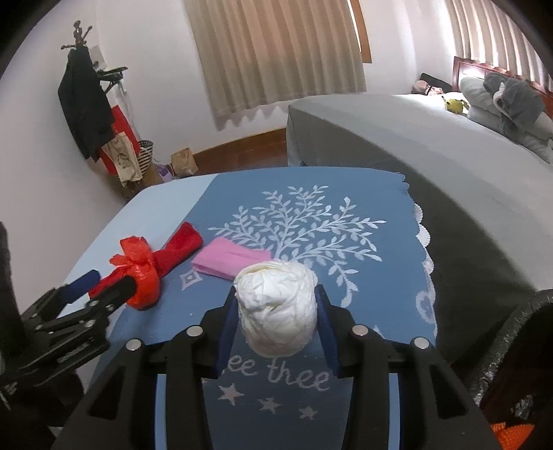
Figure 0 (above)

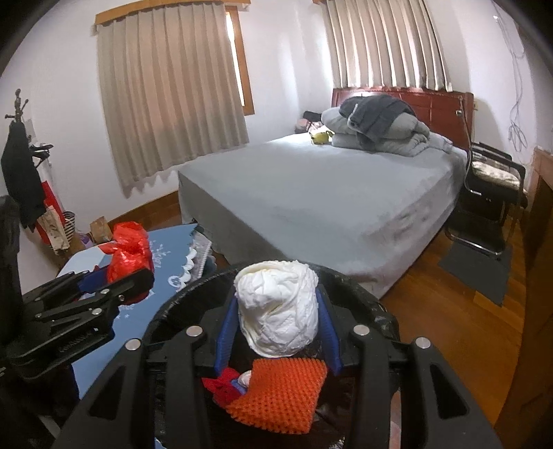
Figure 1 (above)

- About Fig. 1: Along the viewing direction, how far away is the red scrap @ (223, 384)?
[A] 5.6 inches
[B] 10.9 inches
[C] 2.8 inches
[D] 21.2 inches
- [B] 10.9 inches
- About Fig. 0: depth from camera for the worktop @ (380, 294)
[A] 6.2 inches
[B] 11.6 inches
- [A] 6.2 inches
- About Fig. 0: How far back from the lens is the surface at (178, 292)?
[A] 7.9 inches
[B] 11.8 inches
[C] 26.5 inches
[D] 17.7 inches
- [A] 7.9 inches
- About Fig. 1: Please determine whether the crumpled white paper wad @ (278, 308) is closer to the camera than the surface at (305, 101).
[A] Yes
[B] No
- [A] Yes
